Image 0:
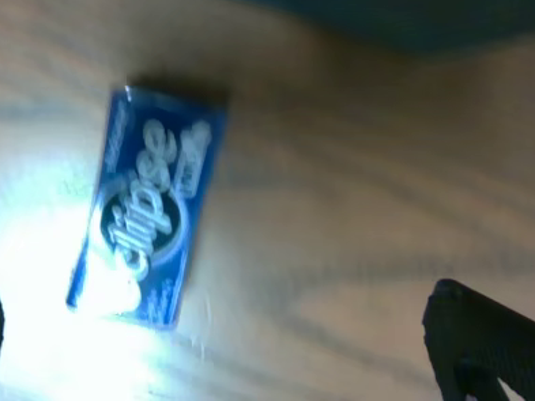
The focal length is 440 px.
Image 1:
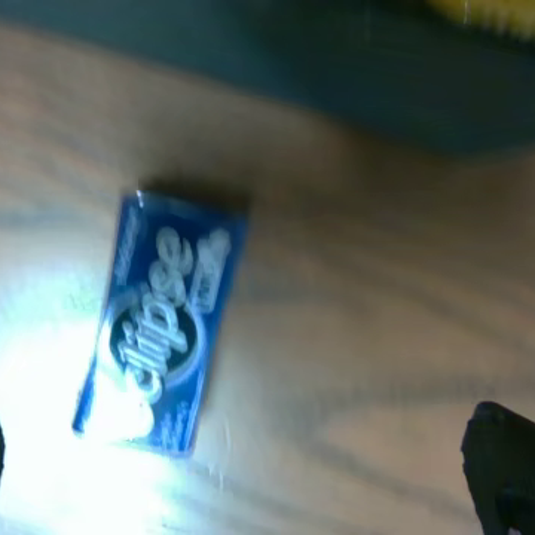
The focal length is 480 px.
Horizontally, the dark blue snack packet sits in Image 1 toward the left.
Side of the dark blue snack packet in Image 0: left.
